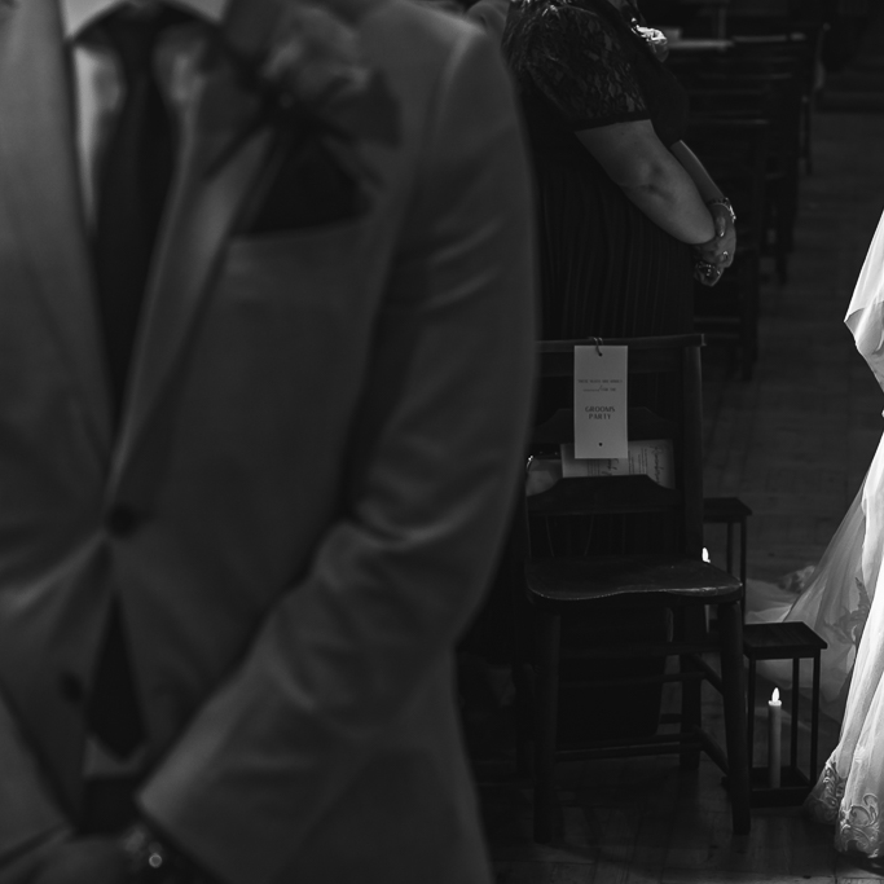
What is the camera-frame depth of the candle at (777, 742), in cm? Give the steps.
Edge pixels: (777, 687), (778, 784)
True span across the line of sight ~ 20.6 cm
Span in the image = sqrt((778 - 777)**2 + (784 - 687)**2) = 97 px
Focal length ~ 2180 px
Distance = focal length * true span / span in the image = 2180 * 20.6 / 97 = 463.0 cm
